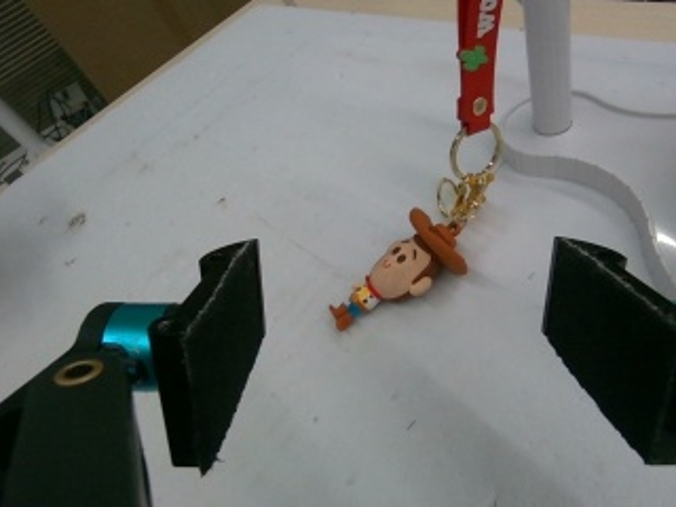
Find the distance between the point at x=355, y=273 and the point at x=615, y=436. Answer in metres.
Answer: 0.14 m
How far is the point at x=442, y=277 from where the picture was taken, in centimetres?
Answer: 23 cm
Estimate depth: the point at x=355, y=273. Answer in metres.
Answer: 0.25 m
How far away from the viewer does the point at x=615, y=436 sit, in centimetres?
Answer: 16 cm
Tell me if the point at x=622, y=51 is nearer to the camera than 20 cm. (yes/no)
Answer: No
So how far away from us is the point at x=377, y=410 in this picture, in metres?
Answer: 0.20 m
